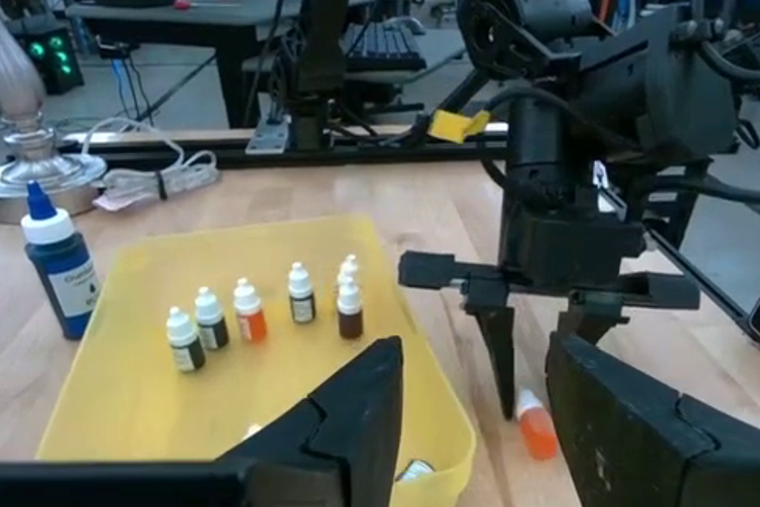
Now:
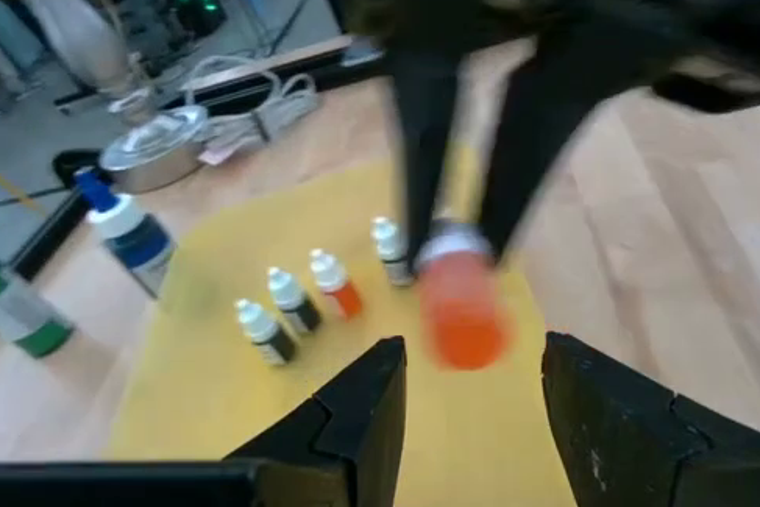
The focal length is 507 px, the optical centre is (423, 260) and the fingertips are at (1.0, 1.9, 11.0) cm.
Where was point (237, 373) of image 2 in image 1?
[147, 374]
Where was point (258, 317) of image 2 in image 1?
[183, 324]
